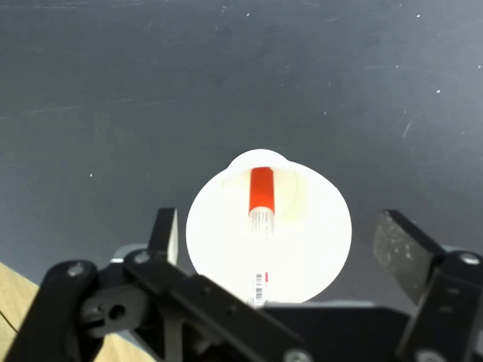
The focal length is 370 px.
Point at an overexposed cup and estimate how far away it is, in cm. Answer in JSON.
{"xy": [318, 240], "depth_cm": 23.1}
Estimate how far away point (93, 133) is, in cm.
31.2
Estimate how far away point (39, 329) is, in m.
0.085
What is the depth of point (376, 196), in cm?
30.3
